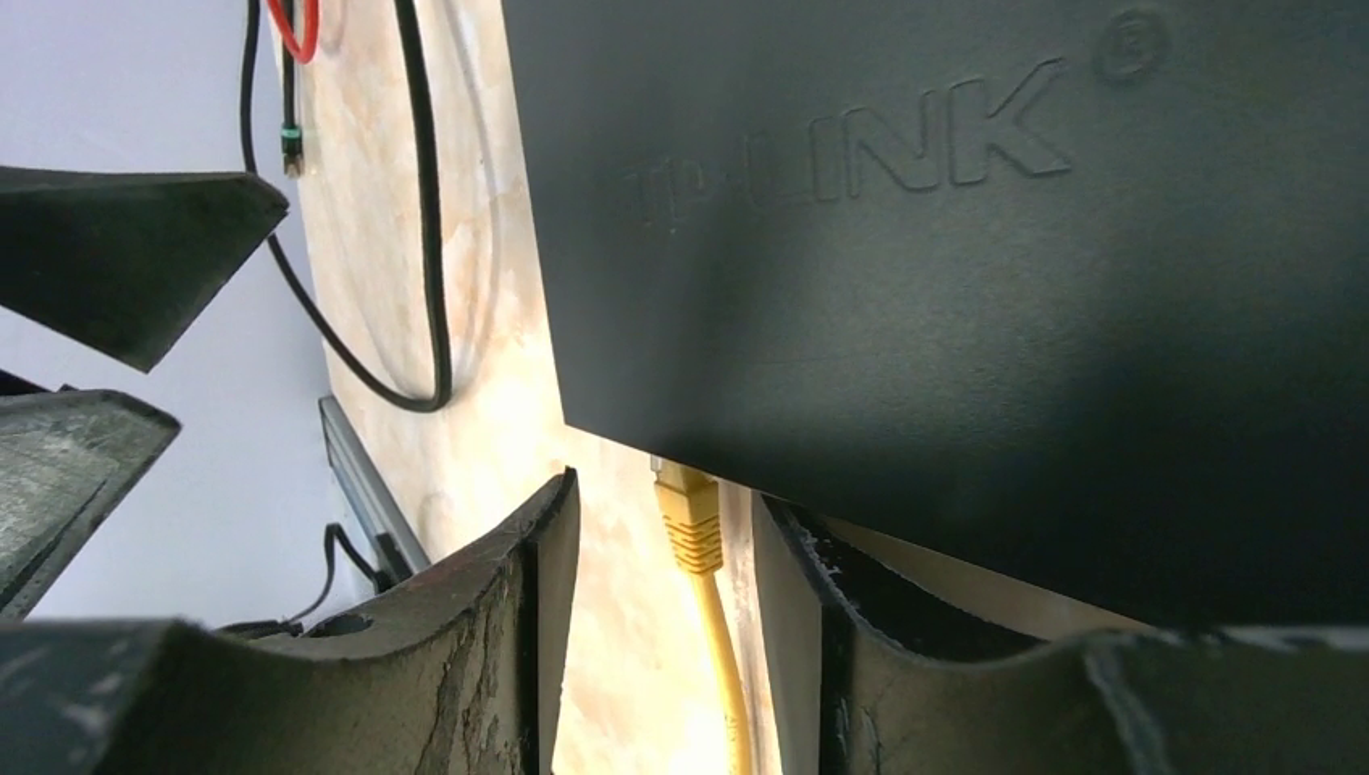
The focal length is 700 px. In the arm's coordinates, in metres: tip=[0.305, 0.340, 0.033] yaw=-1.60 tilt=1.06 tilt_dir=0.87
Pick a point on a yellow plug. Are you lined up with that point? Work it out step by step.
Yellow plug: pixel (686, 488)
Spot straight below the gripper: (678, 485)
Offset right in the image ≈ 0.002 m
Offset up in the image ≈ 0.000 m
Image right, in the arm's axes = (cos(yaw), sin(yaw)) = (cos(-1.60), sin(-1.60)) = (-0.029, -1.000)
Image up, in the arm's axes = (-sin(yaw), cos(yaw)) = (1.000, -0.029)
Move = offset right × image right + offset up × image up = 0.002 × (-0.029, -1.000) + 0.000 × (1.000, -0.029) = (0.000, -0.002) m
Target = tip + move = (0.305, 0.340) + (0.000, -0.002) = (0.305, 0.338) m
Distance to move = √(0.000² + (-0.002)²) = 0.002 m
Lined up (within 0.02 m)? 0.002 < 0.02, so yes
